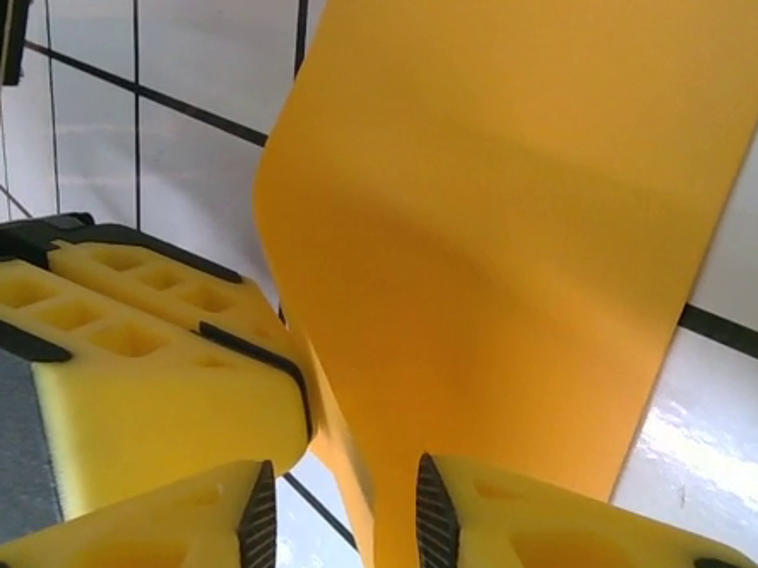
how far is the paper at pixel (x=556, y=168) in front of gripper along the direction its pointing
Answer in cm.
approx. 4.4 centimeters
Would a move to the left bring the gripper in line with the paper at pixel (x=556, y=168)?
no
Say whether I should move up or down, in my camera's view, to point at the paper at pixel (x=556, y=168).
up
